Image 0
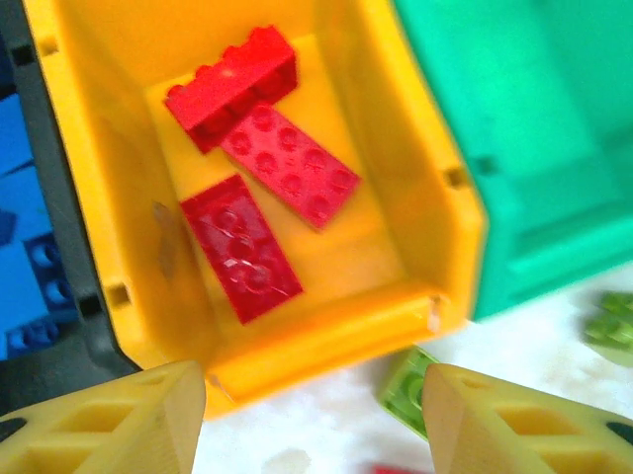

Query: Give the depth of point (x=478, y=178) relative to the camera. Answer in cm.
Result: roughly 12.5 cm
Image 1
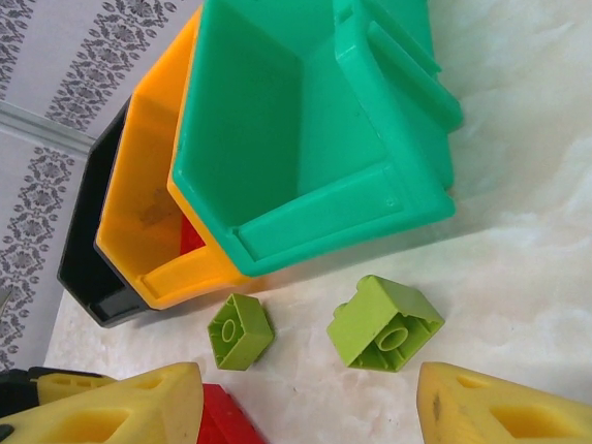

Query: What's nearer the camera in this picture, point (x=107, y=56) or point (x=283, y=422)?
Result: point (x=283, y=422)
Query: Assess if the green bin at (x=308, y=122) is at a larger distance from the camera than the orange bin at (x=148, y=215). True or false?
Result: false
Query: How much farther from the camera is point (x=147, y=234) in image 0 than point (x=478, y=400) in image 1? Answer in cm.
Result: 7.3 cm
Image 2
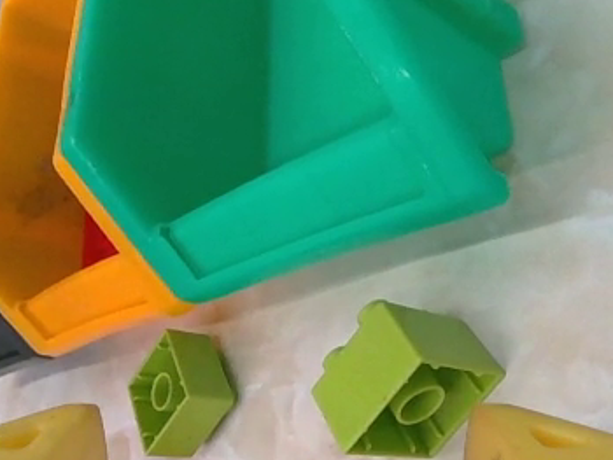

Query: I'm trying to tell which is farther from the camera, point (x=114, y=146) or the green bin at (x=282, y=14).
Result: the green bin at (x=282, y=14)
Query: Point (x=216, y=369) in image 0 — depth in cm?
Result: roughly 14.8 cm
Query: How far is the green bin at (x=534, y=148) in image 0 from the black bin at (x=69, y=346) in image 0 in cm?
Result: roughly 26.2 cm
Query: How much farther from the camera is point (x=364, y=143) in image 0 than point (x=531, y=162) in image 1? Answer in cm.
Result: 3.8 cm
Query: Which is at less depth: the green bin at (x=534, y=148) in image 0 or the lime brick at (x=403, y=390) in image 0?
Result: the lime brick
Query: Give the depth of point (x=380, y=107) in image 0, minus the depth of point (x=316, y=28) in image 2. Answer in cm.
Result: -10.4 cm
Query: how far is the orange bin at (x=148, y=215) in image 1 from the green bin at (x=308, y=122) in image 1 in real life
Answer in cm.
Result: roughly 14.2 cm
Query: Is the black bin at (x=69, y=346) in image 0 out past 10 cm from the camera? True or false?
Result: true
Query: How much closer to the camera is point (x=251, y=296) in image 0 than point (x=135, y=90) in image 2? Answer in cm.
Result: 4.6 cm
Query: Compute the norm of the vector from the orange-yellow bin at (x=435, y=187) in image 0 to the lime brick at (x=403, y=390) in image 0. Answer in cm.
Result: roughly 9.6 cm
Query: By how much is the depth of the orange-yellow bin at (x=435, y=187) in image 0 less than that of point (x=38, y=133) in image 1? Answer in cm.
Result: 64.1 cm
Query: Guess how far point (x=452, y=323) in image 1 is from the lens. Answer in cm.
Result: roughly 15.8 cm
